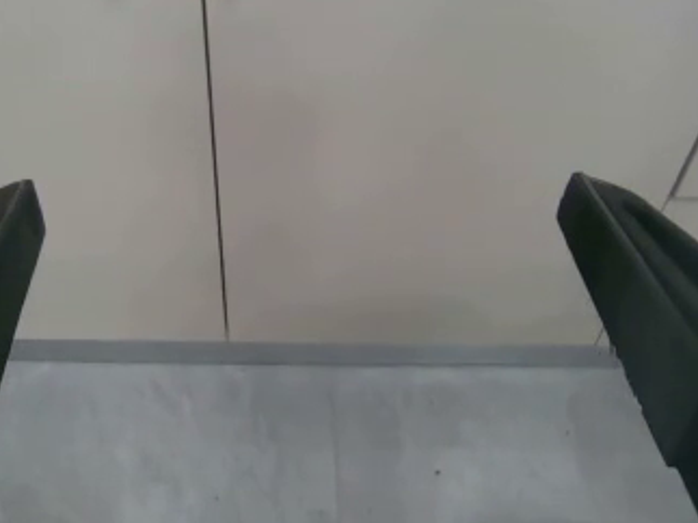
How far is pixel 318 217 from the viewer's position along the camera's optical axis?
0.645m

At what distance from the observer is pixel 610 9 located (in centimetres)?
52.2

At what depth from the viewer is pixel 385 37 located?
52.0 centimetres

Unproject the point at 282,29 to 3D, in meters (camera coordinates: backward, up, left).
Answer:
(-0.507, 0.169, 0.049)

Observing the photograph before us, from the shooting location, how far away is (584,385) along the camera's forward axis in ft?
2.959

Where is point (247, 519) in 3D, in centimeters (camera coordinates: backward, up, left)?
(-75.3, -27.3, 10.9)

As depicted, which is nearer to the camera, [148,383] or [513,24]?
[513,24]

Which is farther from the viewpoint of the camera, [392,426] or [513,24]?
[392,426]

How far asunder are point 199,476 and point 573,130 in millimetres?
519

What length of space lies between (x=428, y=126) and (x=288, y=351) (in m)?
0.370

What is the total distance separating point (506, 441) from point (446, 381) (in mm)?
96

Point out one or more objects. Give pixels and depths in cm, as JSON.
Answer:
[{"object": "cabinet doors", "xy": [210, 72], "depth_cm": 52.9}]

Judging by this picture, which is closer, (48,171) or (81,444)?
(48,171)

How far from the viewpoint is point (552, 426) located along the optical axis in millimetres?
865

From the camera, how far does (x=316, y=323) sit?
75.5 centimetres

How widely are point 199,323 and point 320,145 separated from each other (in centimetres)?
26.1

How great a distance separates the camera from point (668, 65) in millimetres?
560

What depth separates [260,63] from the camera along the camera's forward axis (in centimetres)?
52.6
